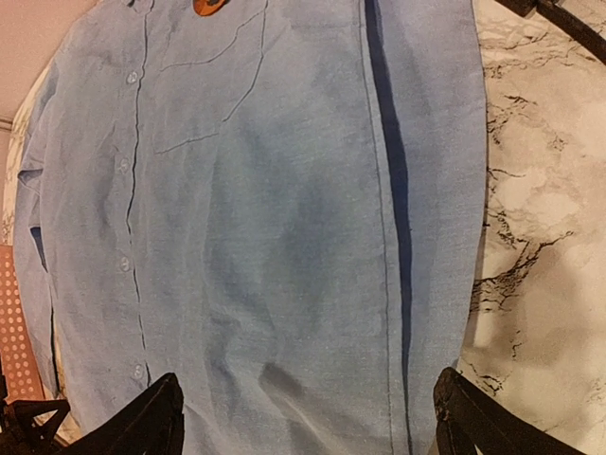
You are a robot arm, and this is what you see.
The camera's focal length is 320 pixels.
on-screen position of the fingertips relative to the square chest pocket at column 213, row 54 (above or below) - below
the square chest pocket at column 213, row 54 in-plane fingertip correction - 6.9 centimeters to the left, 11.5 centimeters up
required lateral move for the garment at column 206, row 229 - left
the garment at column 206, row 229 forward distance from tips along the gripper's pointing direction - 10.4 centimeters
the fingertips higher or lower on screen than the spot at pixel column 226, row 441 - higher
